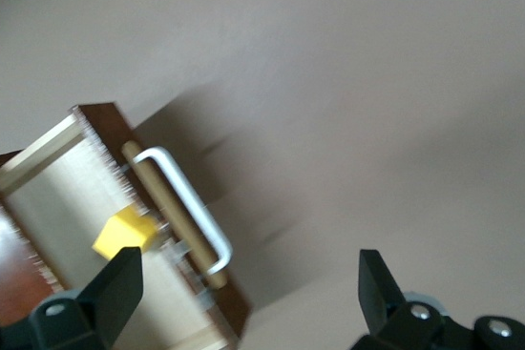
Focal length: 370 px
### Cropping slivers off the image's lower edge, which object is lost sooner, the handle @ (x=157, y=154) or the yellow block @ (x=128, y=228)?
the yellow block

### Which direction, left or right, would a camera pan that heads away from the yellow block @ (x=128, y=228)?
right

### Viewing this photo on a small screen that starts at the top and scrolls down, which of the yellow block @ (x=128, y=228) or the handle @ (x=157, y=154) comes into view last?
the yellow block

